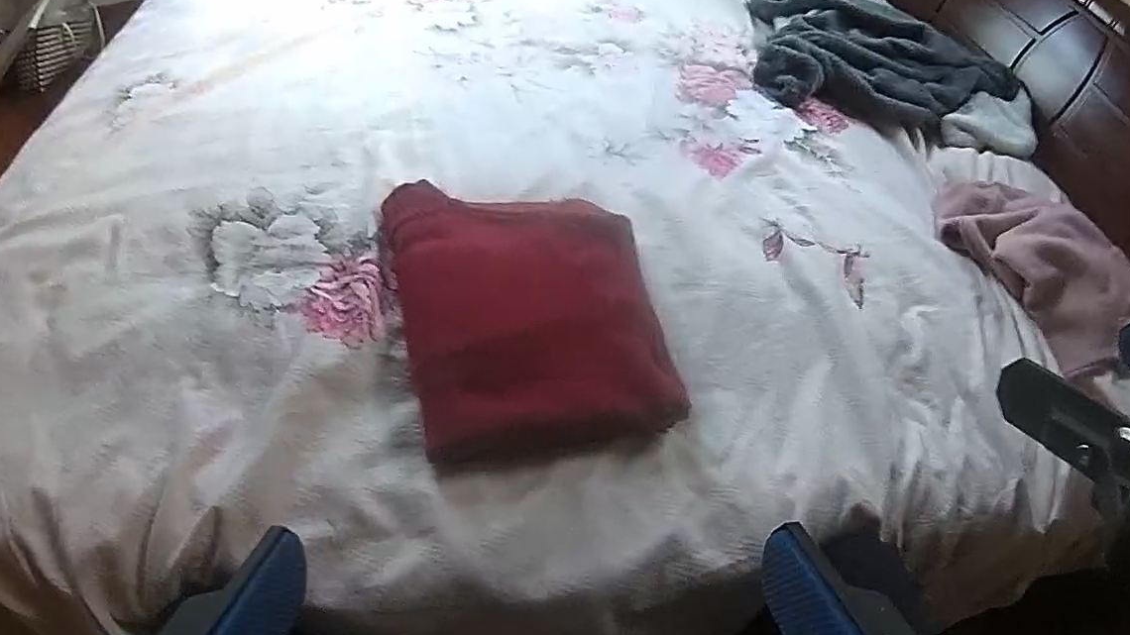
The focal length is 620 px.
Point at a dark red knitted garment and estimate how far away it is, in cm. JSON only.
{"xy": [533, 320], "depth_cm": 54.3}
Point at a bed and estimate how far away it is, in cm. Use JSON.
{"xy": [157, 379], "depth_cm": 47.8}
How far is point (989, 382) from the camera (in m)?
0.611
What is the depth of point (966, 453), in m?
0.546
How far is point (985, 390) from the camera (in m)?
0.602
